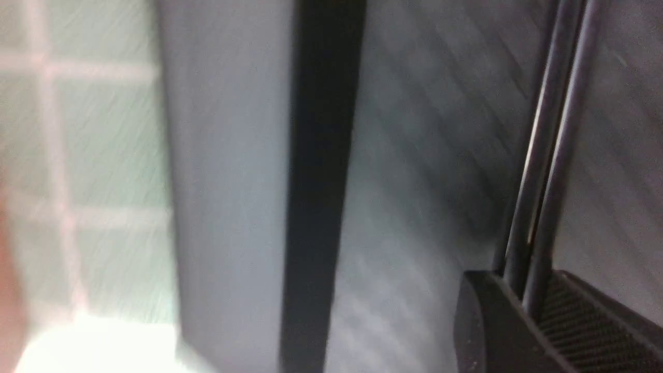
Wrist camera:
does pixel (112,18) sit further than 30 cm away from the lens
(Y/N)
N
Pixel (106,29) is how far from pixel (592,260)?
14.6 cm
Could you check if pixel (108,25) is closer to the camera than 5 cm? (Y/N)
N
